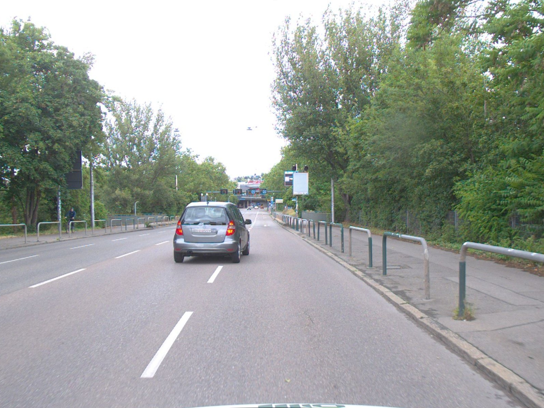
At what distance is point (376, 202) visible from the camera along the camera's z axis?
124 feet

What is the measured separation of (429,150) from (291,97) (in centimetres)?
2763

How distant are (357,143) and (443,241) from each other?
35.4 ft

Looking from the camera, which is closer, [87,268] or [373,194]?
[87,268]

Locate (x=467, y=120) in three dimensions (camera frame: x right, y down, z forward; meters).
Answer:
(7.61, -3.10, 21.35)

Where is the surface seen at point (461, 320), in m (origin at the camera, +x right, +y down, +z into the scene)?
(2.39, 1.40, 6.92)

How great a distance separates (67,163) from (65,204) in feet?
27.9

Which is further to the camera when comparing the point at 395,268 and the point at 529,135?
the point at 529,135

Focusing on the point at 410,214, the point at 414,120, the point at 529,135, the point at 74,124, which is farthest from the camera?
the point at 74,124

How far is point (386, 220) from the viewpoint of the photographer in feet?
107

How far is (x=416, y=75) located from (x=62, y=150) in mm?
20839

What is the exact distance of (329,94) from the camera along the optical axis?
1757 inches

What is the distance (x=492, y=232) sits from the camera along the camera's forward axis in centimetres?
1639

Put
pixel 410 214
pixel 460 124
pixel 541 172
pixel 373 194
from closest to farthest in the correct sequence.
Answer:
pixel 541 172
pixel 460 124
pixel 410 214
pixel 373 194

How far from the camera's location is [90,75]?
34.9 metres

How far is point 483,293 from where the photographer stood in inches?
348

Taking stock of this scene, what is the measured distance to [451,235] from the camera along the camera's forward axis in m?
21.4

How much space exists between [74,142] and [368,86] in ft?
74.6

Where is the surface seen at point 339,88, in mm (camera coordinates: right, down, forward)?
(5318, -8638, 43071)

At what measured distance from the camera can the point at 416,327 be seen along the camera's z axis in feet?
23.0

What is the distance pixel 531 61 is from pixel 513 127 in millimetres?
7843

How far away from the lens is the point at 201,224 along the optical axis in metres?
13.5

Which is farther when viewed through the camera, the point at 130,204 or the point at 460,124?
the point at 130,204
